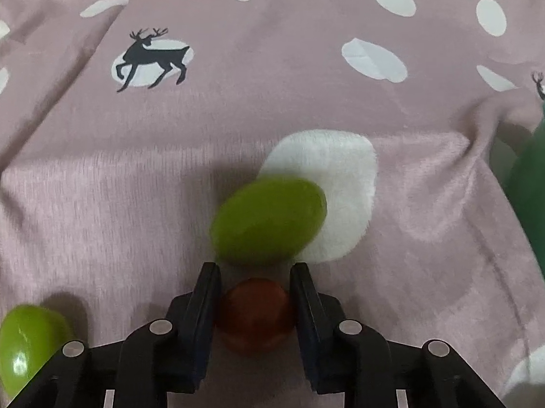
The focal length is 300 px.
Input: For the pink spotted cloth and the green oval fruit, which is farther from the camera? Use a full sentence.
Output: Depth comparison of the pink spotted cloth and the green oval fruit: the farther is the pink spotted cloth.
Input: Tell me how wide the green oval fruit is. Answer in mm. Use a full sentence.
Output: A gripper closing on the green oval fruit needs an opening of about 49 mm.
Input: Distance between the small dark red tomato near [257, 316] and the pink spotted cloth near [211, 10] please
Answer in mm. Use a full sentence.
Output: distance from the small dark red tomato to the pink spotted cloth is roughly 306 mm
